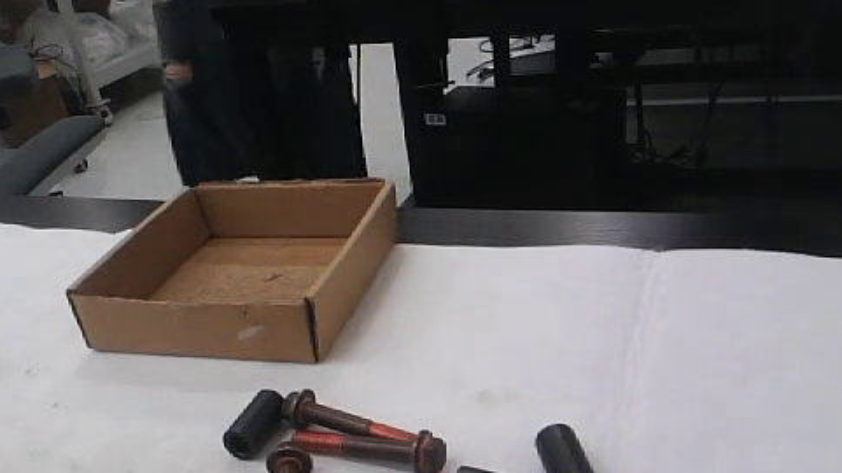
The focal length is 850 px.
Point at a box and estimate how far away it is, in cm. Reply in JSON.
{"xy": [240, 270], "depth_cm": 56.8}
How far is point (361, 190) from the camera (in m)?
0.56
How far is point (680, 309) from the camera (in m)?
0.45
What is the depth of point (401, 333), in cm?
47.3
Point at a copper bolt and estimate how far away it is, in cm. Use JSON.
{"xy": [422, 454], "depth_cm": 36.4}
